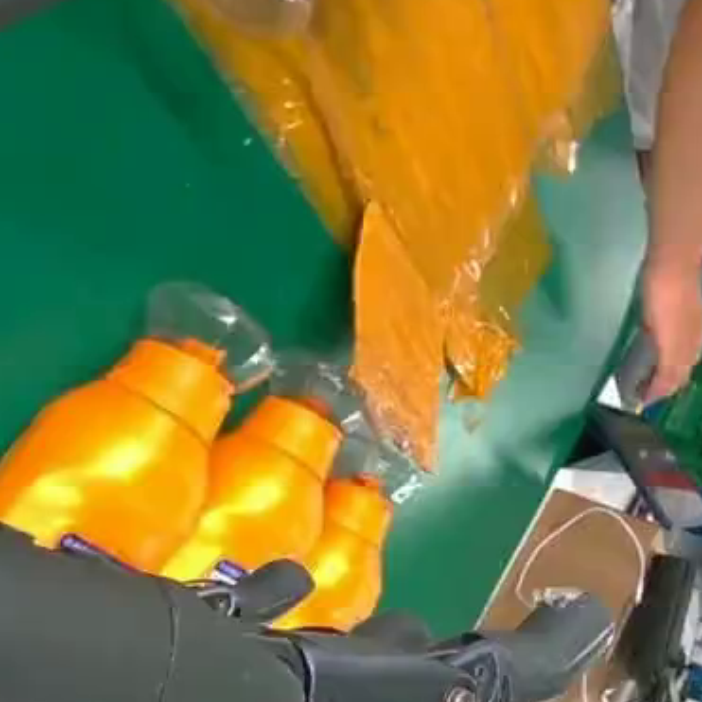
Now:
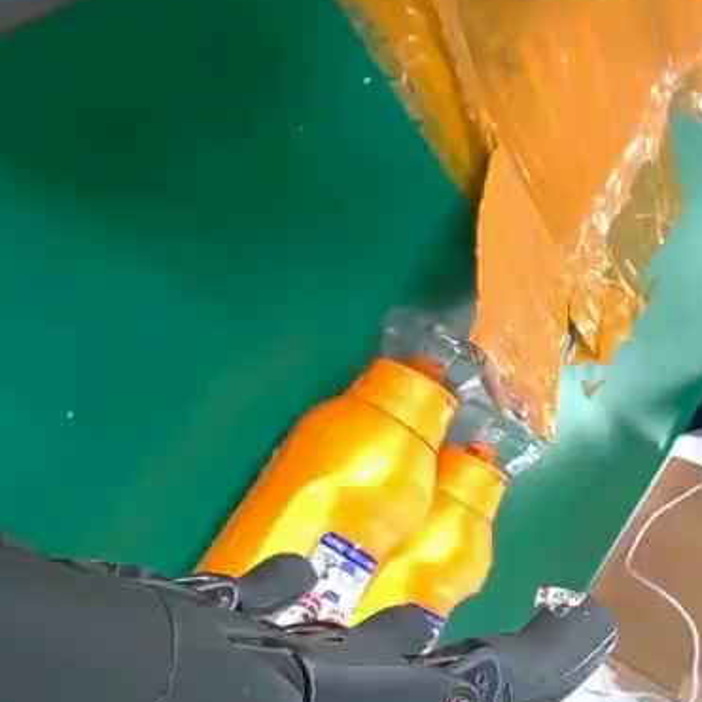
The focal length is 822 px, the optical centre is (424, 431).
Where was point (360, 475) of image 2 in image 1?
[254, 505]
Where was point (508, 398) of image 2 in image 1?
[388, 429]
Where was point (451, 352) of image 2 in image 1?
[333, 388]
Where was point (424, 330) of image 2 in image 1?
[308, 368]
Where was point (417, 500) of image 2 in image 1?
[307, 528]
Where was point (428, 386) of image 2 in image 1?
[313, 421]
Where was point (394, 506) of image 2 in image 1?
[285, 534]
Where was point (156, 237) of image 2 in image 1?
[49, 284]
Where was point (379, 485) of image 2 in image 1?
[271, 513]
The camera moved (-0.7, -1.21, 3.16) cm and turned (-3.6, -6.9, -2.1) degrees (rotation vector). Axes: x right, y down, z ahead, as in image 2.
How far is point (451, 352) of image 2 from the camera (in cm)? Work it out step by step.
Same point in image 1: (333, 388)
Lens distortion: small
Corrected for the turn = (333, 388) rotated by (3.6, 6.9, 2.1) degrees = (435, 335)
Disparity in y = 335 - 352 = -17 px
Pixels from centre = 335 - 431 = -96 px
Depth = (focal length * move down - pixels from centre * move ahead) / disparity = (822 * (-1.21) - (-96) * 3.16) / (-17) = (-994.62 - (-303.36)) / (-17) = -691.26 / (-17) = 40.7 cm
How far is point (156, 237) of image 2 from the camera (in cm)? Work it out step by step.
Same point in image 1: (49, 284)
Lens distortion: small
Corrected for the turn = (49, 284) rotated by (3.6, 6.9, 2.1) degrees = (165, 226)
Disparity in y = 226 - 237 = -11 px
Pixels from centre = 226 - 431 = -205 px
Depth = (focal length * move down - pixels from centre * move ahead) / disparity = (822 * (-1.21) - (-205) * 3.16) / (-11) = (-994.62 - (-647.8)) / (-11) = -346.82 / (-11) = 31.5 cm
